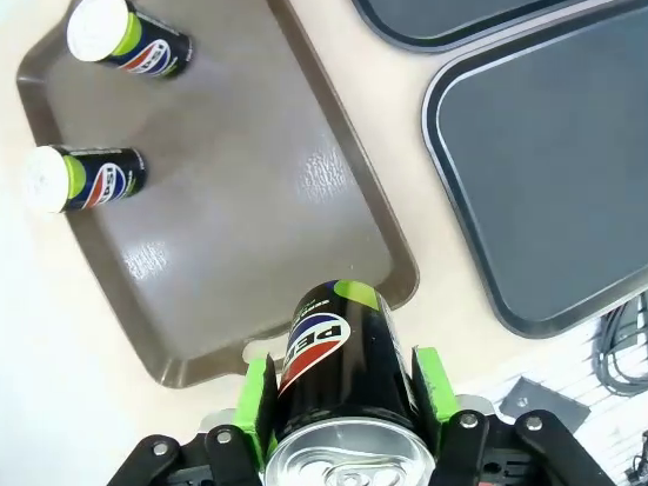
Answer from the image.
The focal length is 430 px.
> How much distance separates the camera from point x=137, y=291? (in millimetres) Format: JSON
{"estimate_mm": 408}
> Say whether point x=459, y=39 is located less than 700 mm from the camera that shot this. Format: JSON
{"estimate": true}
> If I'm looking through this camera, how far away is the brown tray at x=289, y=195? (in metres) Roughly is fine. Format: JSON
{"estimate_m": 0.37}
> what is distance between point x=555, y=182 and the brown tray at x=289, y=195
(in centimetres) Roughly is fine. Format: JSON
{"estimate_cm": 24}
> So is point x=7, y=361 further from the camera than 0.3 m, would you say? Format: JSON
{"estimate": true}
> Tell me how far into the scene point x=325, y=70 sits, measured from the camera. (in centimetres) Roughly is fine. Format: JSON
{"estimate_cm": 34}
